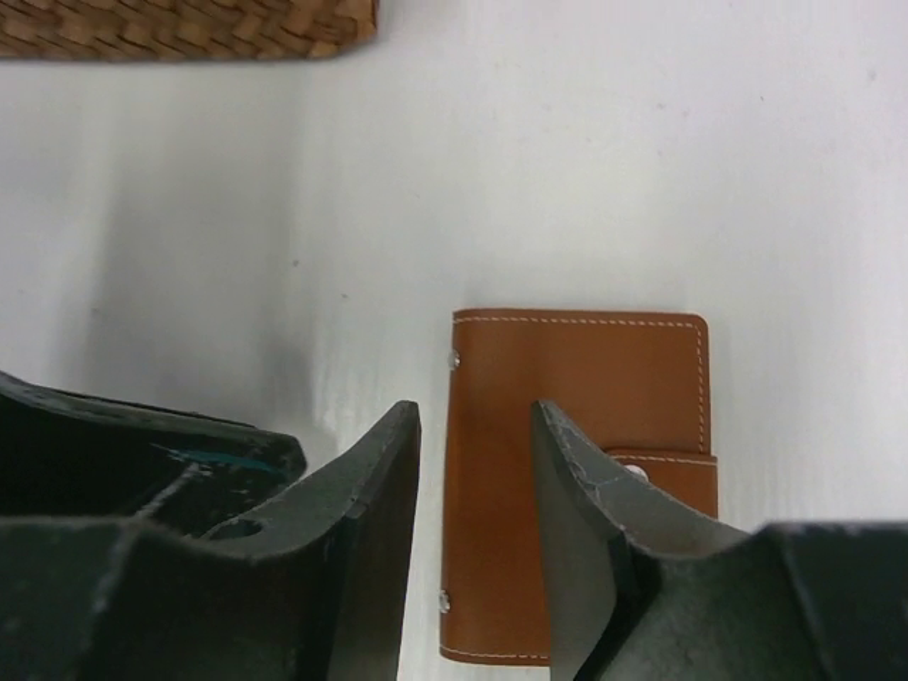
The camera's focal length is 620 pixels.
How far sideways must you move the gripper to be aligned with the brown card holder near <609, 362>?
right by 4.1 centimeters
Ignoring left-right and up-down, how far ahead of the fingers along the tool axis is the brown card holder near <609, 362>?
around 3.1 centimeters
